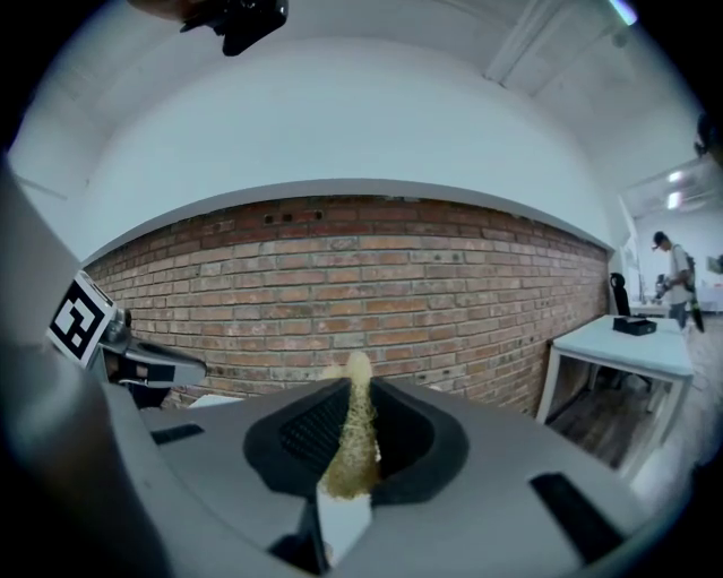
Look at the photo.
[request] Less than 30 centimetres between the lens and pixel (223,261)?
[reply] no
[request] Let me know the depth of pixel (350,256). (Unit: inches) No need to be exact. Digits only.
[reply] 24
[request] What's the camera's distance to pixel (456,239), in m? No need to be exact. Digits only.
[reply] 0.64
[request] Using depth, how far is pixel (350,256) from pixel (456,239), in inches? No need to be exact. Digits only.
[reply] 17
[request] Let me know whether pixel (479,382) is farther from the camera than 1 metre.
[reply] no
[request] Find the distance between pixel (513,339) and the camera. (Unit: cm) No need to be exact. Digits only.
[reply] 65
